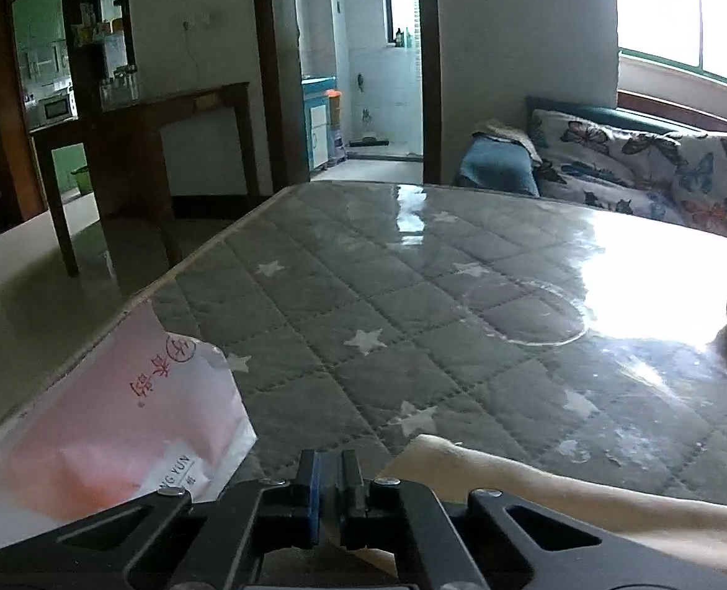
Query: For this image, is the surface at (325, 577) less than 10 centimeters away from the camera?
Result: No.
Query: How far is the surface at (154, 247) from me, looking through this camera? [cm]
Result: 227.1
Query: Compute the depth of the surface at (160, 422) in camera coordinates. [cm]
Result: 15.1
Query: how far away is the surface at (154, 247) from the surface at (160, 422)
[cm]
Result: 237.7
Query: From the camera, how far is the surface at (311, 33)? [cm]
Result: 369.2
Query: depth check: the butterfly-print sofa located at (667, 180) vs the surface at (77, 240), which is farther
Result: surface at (77, 240)
